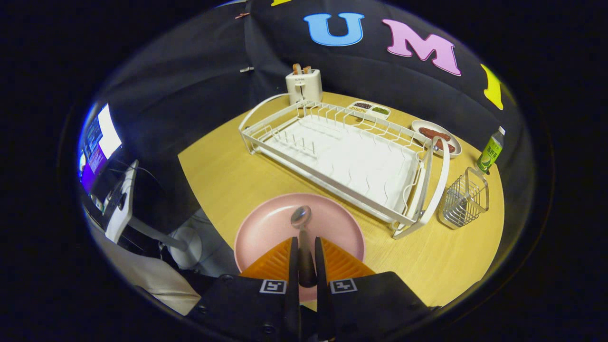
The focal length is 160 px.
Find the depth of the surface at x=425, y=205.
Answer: about 24.1 centimeters
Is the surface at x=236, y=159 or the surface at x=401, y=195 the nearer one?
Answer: the surface at x=401, y=195
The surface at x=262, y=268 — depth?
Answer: about 8.7 centimeters
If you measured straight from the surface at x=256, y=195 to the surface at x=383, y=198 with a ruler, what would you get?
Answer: about 24.4 centimeters
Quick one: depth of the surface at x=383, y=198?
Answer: about 26.0 centimeters
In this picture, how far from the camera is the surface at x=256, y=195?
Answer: about 29.6 centimeters
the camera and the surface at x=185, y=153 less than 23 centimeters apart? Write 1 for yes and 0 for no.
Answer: 0
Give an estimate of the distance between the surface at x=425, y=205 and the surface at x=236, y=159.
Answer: about 46.4 centimeters
